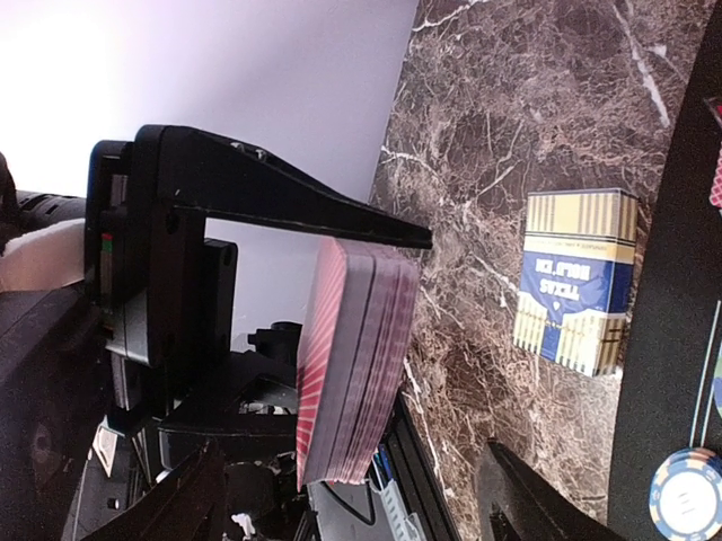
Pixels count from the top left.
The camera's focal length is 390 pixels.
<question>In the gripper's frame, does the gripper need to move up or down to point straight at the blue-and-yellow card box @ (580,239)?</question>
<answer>Up.</answer>
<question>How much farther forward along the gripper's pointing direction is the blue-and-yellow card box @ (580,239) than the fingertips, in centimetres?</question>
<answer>9.7 cm.</answer>
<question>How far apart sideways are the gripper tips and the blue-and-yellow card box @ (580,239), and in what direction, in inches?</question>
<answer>Right 4.4 in.</answer>
